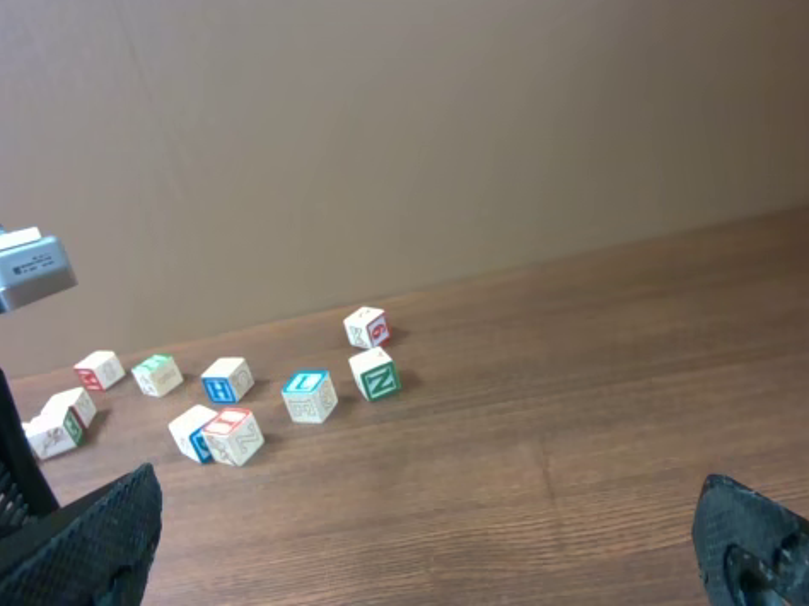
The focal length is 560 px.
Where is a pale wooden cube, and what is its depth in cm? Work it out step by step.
Location: (234, 436)
Edges: (220, 411), (245, 461)
Apparent span = √((245 - 220)² + (461 - 411)²) = 56 px
Physical span ≈ 4.4 cm
Distance from the camera = focal length × physical span / apparent span = 560 × 4.4 / 56 = 44.0 cm
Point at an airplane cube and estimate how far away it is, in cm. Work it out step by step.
Location: (309, 398)
Edges: (284, 396), (335, 396)
Apparent span = 335 - 284 = 51 px
Physical span ≈ 4.0 cm
Distance from the camera = focal length × physical span / apparent span = 560 × 4.0 / 51 = 43.9 cm
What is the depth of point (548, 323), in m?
0.508
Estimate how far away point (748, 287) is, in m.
0.489
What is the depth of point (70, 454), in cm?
48.0
